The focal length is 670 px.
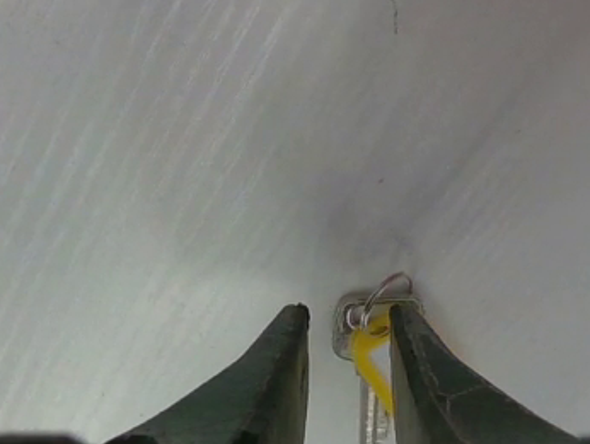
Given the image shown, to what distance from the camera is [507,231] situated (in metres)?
0.16

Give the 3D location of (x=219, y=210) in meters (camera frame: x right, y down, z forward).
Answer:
(-0.017, -0.002, 0.152)

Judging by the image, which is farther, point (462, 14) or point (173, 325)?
point (173, 325)

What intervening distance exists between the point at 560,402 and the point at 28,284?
0.15 metres

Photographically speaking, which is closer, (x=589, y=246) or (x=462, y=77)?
(x=462, y=77)

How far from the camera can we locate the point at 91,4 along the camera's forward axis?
0.13 m

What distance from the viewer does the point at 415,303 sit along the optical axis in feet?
0.55

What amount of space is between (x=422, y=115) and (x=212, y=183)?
0.05 meters

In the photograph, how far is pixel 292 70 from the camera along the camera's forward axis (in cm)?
13.9

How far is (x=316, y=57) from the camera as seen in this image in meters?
0.14

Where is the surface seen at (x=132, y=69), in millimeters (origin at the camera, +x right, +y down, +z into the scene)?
(-32, -30, 136)

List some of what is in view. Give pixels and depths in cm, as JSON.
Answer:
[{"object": "table", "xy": [69, 86], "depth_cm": 13.7}, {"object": "yellow tag", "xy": [369, 373], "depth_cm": 17.3}]

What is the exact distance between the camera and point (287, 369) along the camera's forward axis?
0.11 metres

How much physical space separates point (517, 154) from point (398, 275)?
4.1 centimetres

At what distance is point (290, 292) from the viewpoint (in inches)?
6.43

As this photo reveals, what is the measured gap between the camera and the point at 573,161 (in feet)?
0.51

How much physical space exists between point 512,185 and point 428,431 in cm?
9.2
